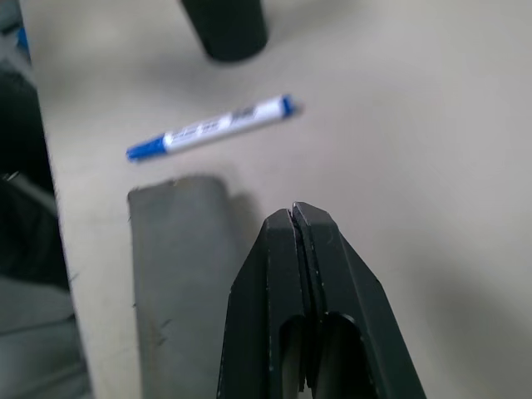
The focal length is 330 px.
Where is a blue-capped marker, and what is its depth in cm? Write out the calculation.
Pixel: (278, 108)
Edge pixels: (127, 155), (293, 103)
Size in pixels = sqrt((293 - 127)^2 + (155 - 103)^2) = 174 px
Real size ≈ 12.5 cm
Distance from the camera = focal length * real size / size in pixels = 330 * 12.5 / 174 = 23.7 cm
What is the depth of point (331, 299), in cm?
6.1
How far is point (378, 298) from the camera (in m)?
0.065
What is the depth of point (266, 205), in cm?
20.1
